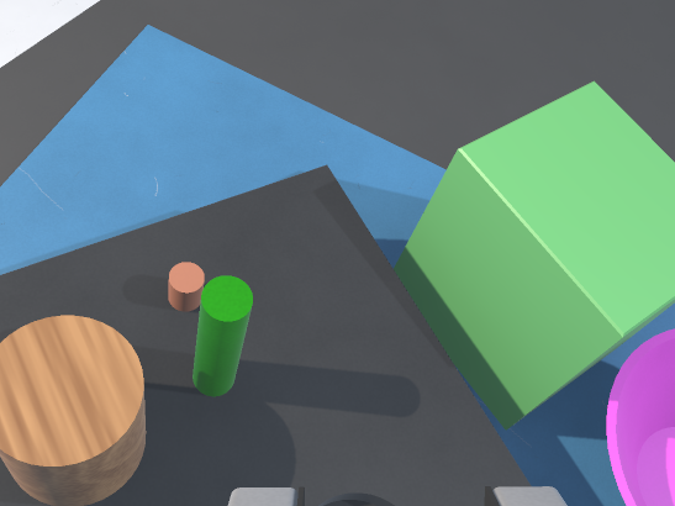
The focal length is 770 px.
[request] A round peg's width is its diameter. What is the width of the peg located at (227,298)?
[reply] 1 cm
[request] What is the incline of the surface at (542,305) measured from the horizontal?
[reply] 90°
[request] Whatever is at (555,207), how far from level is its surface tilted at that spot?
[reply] 0°
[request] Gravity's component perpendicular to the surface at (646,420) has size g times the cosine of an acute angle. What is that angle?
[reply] 49°
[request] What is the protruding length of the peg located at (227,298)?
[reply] 5 cm
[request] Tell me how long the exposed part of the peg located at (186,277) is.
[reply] 1 cm
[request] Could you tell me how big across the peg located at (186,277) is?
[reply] 1 cm
